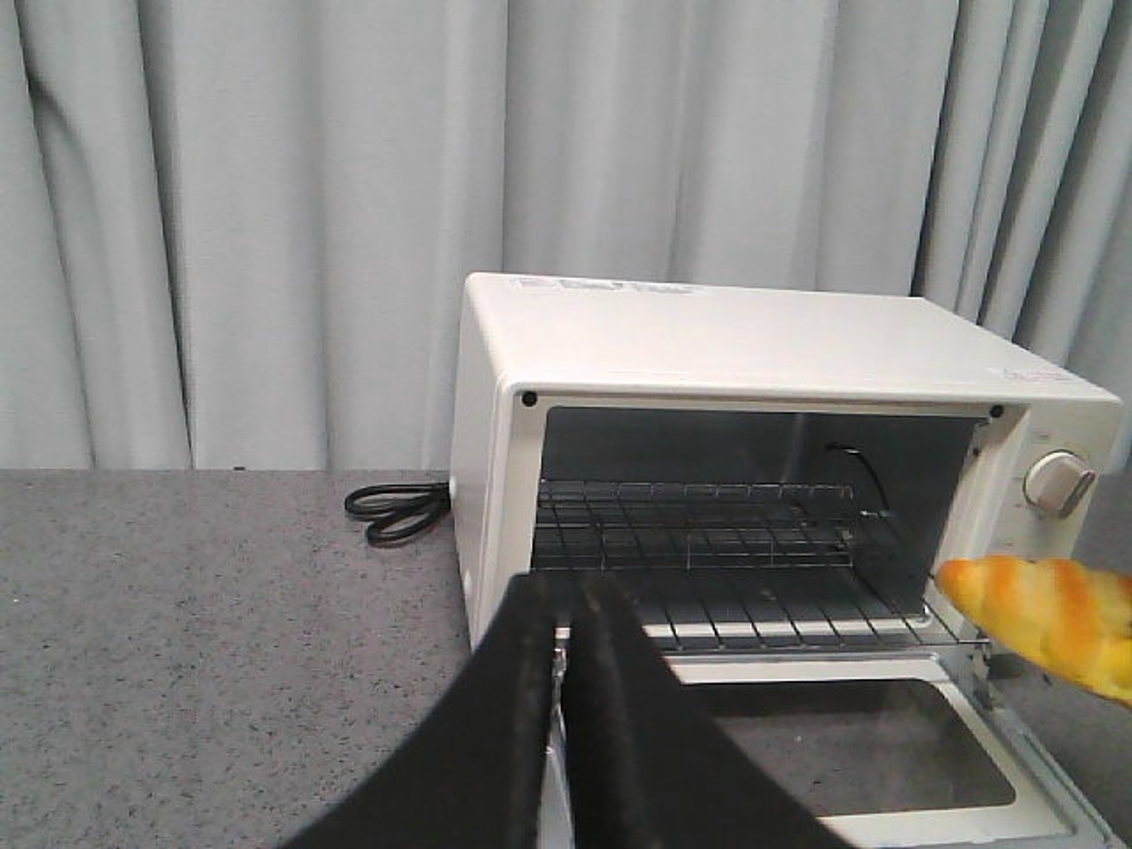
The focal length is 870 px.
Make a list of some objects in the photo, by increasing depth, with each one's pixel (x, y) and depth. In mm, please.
- yellow orange bread: [1067, 618]; 354 mm
- gray curtain: [246, 232]; 650 mm
- black power cord: [393, 513]; 666 mm
- white toaster oven: [777, 483]; 681 mm

